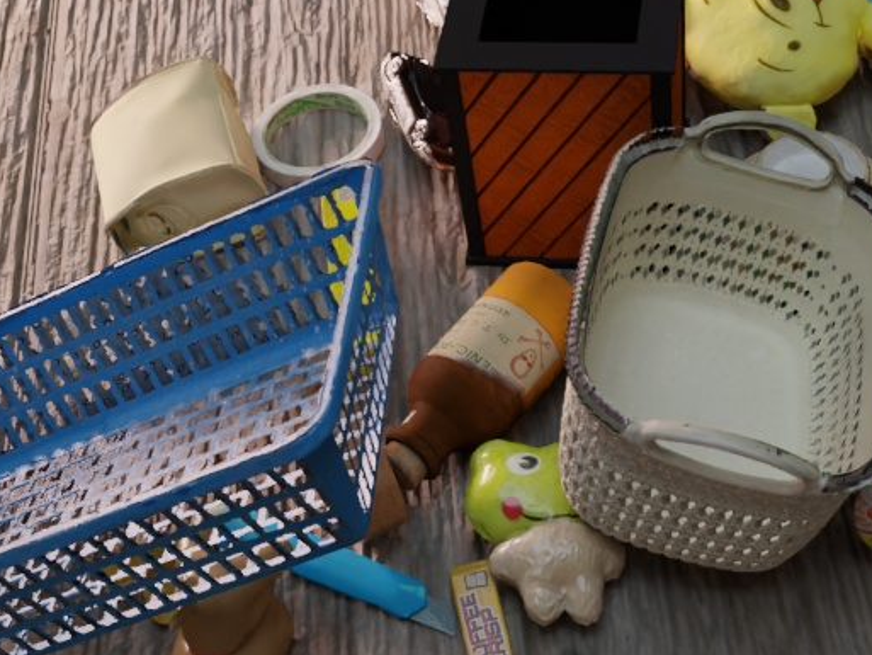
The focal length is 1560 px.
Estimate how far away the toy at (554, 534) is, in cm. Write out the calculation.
Endpoints: (482, 444), (597, 622)
Physical size ≈ 11.9 cm
Apparent size = sqrt((597 - 482)^2 + (622 - 444)^2) = 212 px
Depth = focal length * physical size / apparent size = 1560 * 11.9 / 212 = 87.6 cm
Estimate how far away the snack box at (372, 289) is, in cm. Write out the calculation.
Endpoints: (335, 188), (386, 385)
Physical size ≈ 13.2 cm
Apparent size = sqrt((386 - 335)^2 + (385 - 188)^2) = 203 px
Depth = focal length * physical size / apparent size = 1560 * 13.2 / 203 = 101.4 cm
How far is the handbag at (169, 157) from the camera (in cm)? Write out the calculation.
Endpoints: (95, 182), (247, 128)
Physical size ≈ 11.1 cm
Apparent size = sqrt((247 - 95)^2 + (182 - 128)^2) = 161 px
Depth = focal length * physical size / apparent size = 1560 * 11.1 / 161 = 107.6 cm
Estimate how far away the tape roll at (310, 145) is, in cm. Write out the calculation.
Endpoints: (254, 150), (382, 111)
Physical size ≈ 9.6 cm
Apparent size = sqrt((382 - 254)^2 + (150 - 111)^2) = 134 px
Depth = focal length * physical size / apparent size = 1560 * 9.6 / 134 = 111.8 cm
